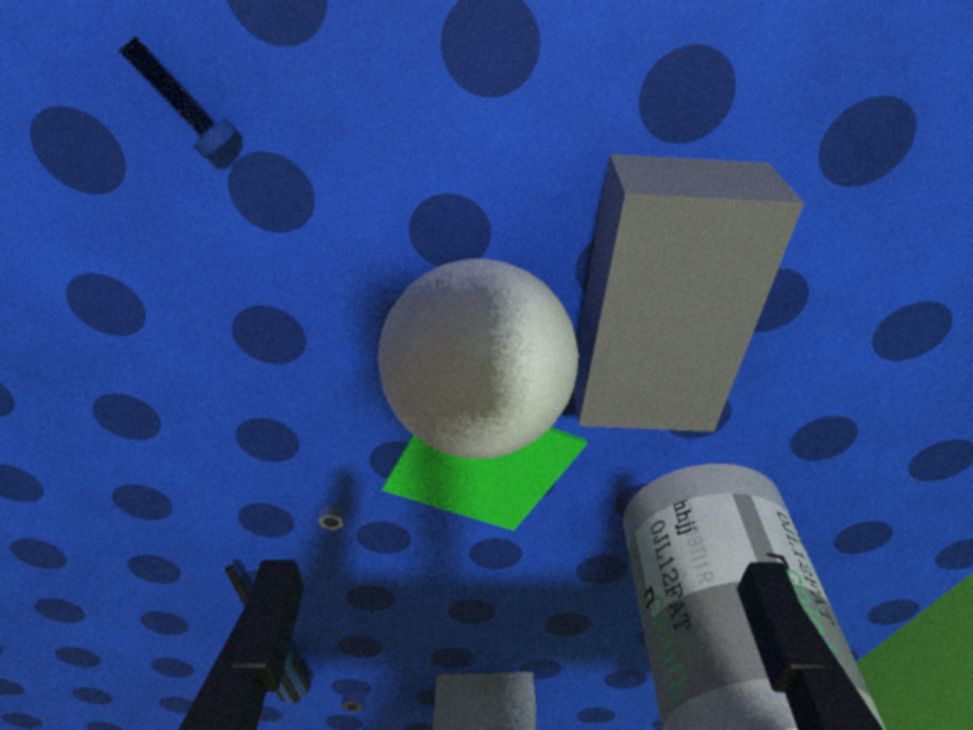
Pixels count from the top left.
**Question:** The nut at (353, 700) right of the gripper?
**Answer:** No

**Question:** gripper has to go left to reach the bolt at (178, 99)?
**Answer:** Yes

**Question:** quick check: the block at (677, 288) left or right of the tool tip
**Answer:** Right

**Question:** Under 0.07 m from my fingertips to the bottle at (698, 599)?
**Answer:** No

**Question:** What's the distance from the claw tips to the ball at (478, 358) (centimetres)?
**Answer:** 5.1 cm

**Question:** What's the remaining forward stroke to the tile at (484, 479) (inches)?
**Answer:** 3.5 in

